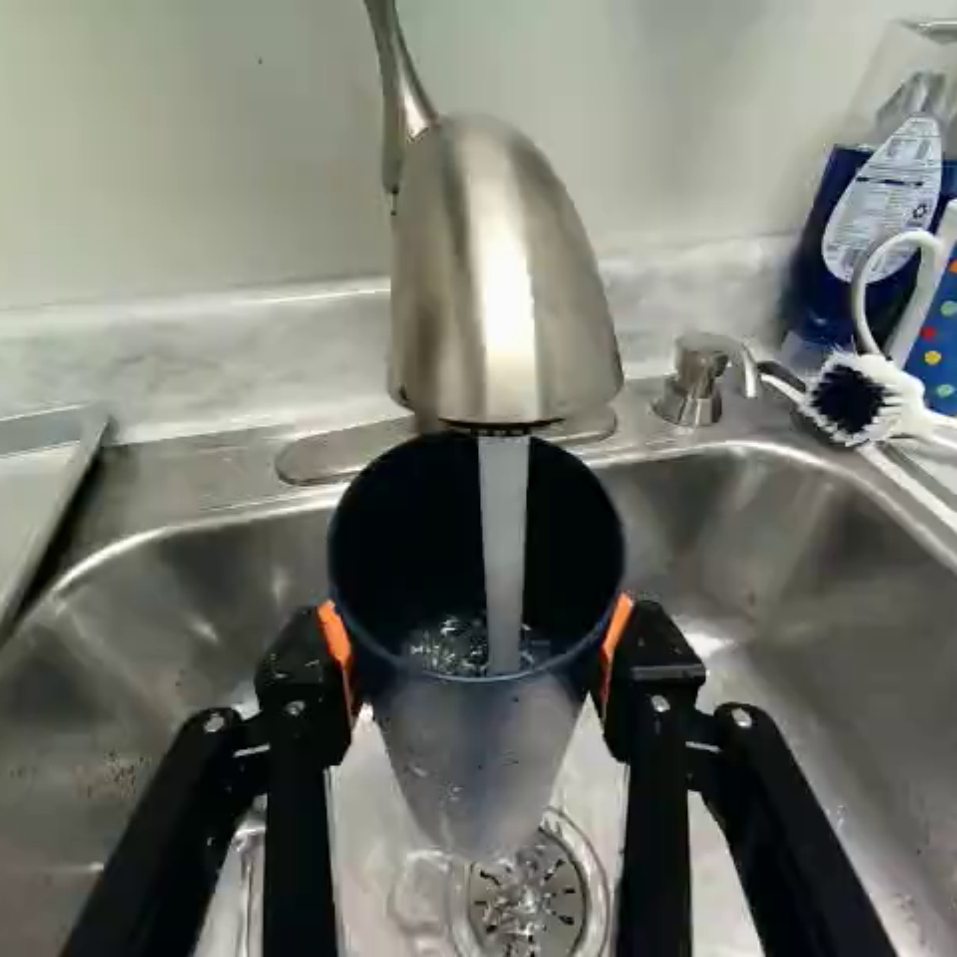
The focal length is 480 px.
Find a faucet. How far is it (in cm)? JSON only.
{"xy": [704, 353], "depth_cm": 34.3}
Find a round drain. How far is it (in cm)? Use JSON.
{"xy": [537, 902], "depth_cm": 33.0}
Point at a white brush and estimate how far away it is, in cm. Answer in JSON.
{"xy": [860, 399], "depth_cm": 32.3}
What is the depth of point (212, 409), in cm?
38.7
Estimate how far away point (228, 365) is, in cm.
37.1
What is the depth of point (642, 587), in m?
0.420
